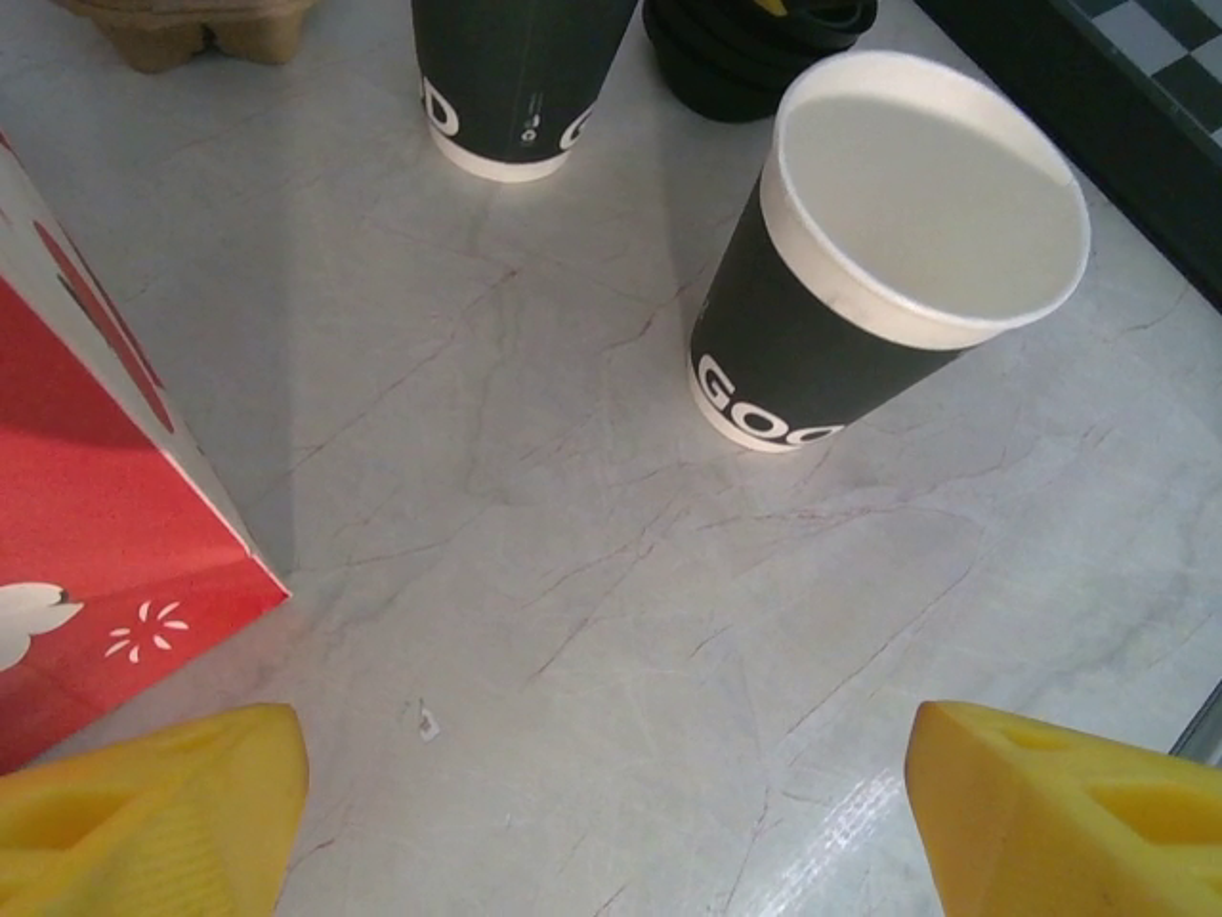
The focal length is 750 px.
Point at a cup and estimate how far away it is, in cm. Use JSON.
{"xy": [913, 228], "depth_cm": 21.5}
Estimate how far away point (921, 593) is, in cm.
26.7
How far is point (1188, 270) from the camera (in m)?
0.366
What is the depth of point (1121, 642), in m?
0.279
